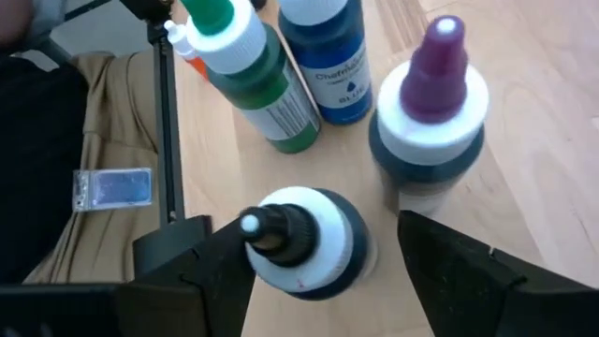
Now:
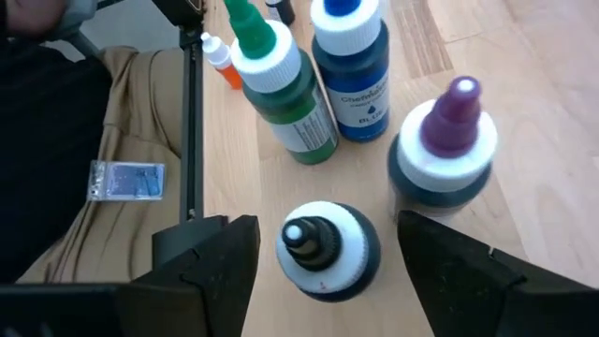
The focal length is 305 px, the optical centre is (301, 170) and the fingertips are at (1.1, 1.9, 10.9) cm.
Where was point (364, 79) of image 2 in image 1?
[338, 50]
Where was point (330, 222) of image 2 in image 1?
[304, 209]
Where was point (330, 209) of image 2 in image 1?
[306, 194]
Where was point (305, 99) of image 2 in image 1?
[275, 78]
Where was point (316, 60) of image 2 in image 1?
[284, 34]
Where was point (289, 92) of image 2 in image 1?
[256, 71]
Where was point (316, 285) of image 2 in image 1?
[293, 283]
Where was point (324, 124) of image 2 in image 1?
[301, 106]
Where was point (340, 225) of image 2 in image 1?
[317, 212]
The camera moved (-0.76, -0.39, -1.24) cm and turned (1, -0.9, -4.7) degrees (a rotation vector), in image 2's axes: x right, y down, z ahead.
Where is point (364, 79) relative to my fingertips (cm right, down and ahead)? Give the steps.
Match in image 1: (338, 50)
Lens distortion: small
With the camera's turn undone = (338, 50) rotated by (-1, 0.9, 4.7) degrees = (352, 59)
Disparity in y = 59 - 79 = -20 px
Pixels from centre = 59 - 170 = -111 px
Depth = (focal length * move down - pixels from centre * move ahead) / disparity = (305 * (-0.39) - (-111) * (-1.24)) / (-20) = (-118.95 - 137.64) / (-20) = -256.59 / (-20) = 12.8 cm
Right of the camera = (x - centre x) * depth / focal length = (364 - 301) * 12.8 / 305 = 2.6 cm
Down from the camera = (y - centre y) * depth / focal length = (79 - 170) * 12.8 / 305 = -3.8 cm
Offset = (right, down, depth) - fingertips = (2.6, -3.8, 12.8) - (1.1, 1.9, 10.9) = (1.5, -5.7, 1.9) cm
Between the fingers? no
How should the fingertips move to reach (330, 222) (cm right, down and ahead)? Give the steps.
Match in image 1: (304, 209)
Lens distortion: small
With the camera's turn undone = (304, 209) rotated by (-1, 0.9, 4.7) degrees = (305, 215)
Disparity in x = 305 - 330 = -25 px
Pixels from centre = 305 - 301 = 4 px
Depth = (focal length * move right - pixels from centre * move ahead) / disparity = (305 * (-0.76) - 4 * (-1.24)) / (-25) = (-231.8 - (-4.96)) / (-25) = -226.84 / (-25) = 9.1 cm
Right of the camera = (x - centre x) * depth / focal length = (330 - 301) * 9.1 / 305 = 0.9 cm
Down from the camera = (y - centre y) * depth / focal length = (222 - 170) * 9.1 / 305 = 1.6 cm
Offset = (right, down, depth) - fingertips = (0.9, 1.6, 9.1) - (1.1, 1.9, 10.9) = (-0.2, -0.3, -1.8) cm
Between the fingers? yes
